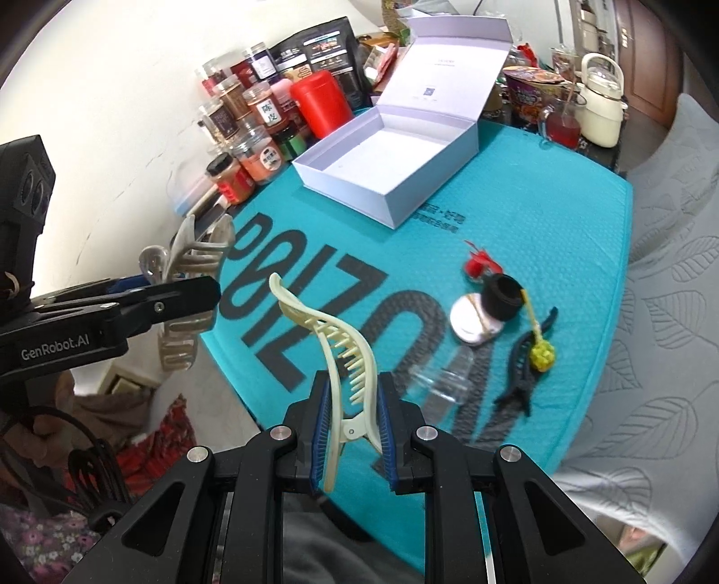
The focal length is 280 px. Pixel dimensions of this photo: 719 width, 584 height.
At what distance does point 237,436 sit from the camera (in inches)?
23.49

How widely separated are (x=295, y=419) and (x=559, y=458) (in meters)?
0.24

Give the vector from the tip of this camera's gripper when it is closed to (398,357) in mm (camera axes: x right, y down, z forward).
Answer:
(43, 15, 141)

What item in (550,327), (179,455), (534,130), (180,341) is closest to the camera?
(180,341)

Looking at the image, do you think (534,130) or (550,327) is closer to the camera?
(550,327)

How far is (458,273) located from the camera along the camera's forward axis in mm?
291

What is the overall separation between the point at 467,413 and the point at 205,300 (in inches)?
8.87

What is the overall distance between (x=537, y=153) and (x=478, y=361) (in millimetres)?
357

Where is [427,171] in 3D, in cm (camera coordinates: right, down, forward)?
(9.7, -17.7, 32.4)

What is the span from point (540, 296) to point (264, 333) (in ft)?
1.07

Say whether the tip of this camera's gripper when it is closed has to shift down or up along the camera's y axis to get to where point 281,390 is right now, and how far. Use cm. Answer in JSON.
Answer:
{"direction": "down", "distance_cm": 5.6}

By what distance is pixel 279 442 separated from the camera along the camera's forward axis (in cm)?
7.0

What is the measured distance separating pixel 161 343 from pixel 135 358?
0.83 metres

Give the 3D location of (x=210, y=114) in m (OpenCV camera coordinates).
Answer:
(-0.297, -0.397, 0.413)

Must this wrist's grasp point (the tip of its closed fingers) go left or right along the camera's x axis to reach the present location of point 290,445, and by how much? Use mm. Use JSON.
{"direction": "left", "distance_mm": 19}

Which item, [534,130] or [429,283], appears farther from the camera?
[534,130]

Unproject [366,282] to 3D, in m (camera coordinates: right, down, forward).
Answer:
(0.016, -0.028, 0.324)

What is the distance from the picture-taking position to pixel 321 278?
0.35 meters

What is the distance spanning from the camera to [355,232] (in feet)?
1.21

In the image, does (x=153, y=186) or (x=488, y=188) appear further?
(x=153, y=186)

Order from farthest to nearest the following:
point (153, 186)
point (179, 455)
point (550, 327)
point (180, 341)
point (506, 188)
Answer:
point (179, 455)
point (153, 186)
point (506, 188)
point (550, 327)
point (180, 341)

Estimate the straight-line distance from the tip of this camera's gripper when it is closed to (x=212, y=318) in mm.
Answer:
92

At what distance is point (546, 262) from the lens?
256 mm

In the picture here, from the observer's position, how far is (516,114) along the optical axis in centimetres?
40.3

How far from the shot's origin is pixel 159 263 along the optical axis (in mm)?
144

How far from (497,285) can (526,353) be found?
0.07 m

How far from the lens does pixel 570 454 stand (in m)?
0.16
